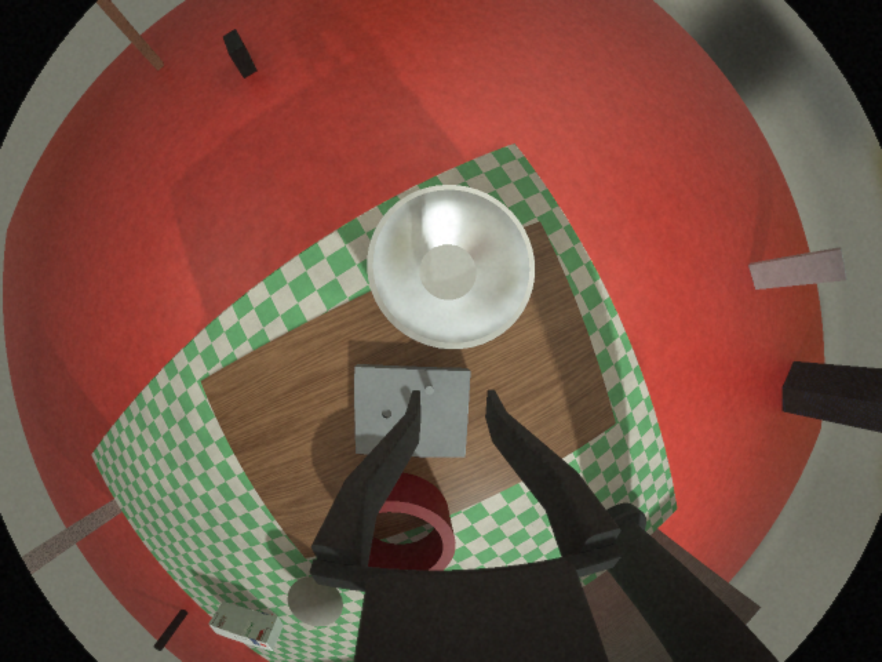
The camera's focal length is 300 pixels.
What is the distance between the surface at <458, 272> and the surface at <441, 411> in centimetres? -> 11.1 cm
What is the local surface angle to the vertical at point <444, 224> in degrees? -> 49 degrees
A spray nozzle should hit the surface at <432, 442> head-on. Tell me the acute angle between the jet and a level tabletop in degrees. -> 90 degrees
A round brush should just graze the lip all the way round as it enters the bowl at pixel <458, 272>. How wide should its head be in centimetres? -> 11.1 cm
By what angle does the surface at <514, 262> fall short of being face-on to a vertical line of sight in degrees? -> 51 degrees
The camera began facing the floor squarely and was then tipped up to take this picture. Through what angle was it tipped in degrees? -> 5 degrees
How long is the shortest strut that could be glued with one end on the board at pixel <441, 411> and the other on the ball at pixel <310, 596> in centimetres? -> 16.8 cm
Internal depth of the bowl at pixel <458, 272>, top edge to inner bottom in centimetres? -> 3.5 cm
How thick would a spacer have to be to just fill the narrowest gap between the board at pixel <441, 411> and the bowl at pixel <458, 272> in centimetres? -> 2.6 cm
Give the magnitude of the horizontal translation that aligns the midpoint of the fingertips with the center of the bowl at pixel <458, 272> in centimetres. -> 9.0 cm
